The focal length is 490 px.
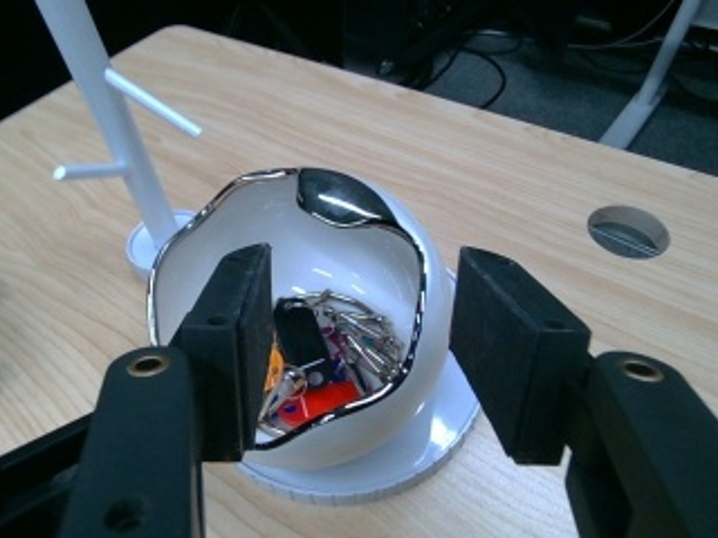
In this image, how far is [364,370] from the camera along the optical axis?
0.794 ft

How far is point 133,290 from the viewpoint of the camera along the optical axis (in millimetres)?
321

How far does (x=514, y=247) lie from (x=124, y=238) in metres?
0.279

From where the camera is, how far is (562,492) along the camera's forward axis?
23.5 centimetres

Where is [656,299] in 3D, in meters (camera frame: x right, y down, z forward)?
(0.176, 0.018, 0.302)

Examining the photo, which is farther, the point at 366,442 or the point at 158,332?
the point at 158,332

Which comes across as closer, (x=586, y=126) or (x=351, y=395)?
(x=351, y=395)

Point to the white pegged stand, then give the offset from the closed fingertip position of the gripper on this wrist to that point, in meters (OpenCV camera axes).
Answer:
[102,110], offset (-0.135, -0.089, 0.132)

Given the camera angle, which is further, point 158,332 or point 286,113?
point 286,113

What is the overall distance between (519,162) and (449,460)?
0.791ft

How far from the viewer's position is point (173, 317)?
0.739 feet

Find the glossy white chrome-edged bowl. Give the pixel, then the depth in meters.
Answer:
[221,240], 0.244 meters

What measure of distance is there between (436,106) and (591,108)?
1.301 m

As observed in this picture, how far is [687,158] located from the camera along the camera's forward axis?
1387mm

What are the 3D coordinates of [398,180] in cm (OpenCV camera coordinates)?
(3.0, -6.8, 38.0)

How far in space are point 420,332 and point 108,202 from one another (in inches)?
12.16

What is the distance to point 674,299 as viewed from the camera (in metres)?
0.302

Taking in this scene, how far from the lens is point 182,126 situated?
246 millimetres

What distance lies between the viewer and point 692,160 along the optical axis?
4.519 ft
